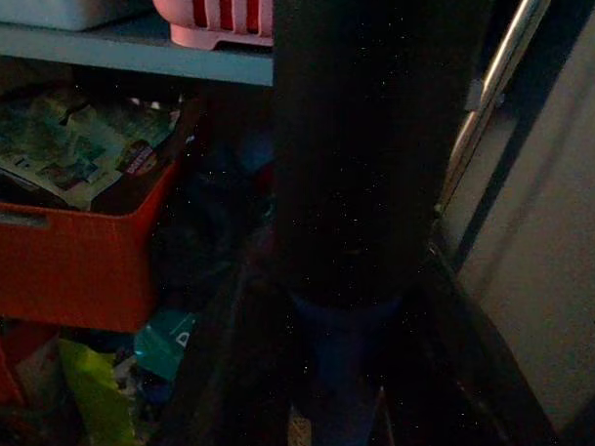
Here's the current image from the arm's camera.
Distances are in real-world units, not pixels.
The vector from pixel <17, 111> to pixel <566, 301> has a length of sixty-four centimetres.
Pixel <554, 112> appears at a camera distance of thirty-one centimetres.
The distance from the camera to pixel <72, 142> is forty-nine centimetres.
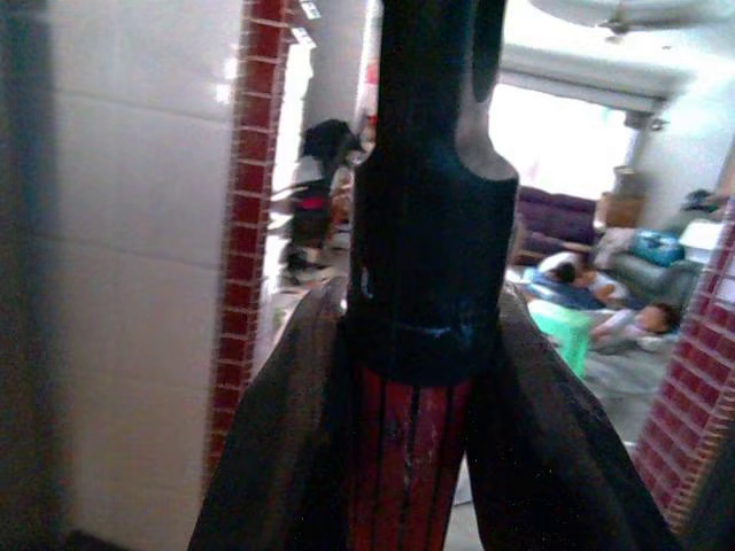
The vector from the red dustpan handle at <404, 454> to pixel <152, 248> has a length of seventy-six centimetres.
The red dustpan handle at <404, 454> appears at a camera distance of seven centimetres.
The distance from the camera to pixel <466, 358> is seven centimetres.
